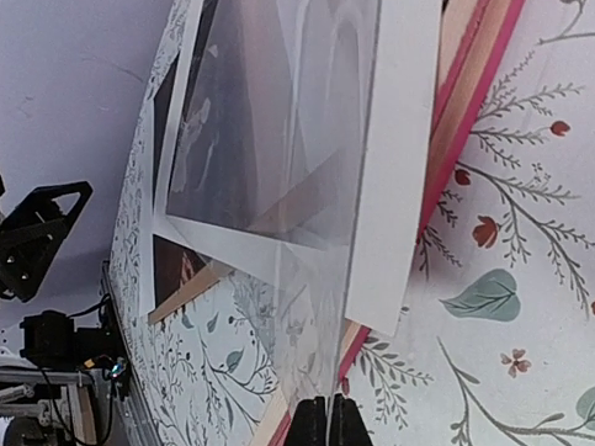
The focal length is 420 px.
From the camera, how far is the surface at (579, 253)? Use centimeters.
11.4

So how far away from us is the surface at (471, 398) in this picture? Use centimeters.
14.1

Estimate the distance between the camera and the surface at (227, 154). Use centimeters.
32.8

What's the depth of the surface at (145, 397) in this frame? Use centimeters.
48.5

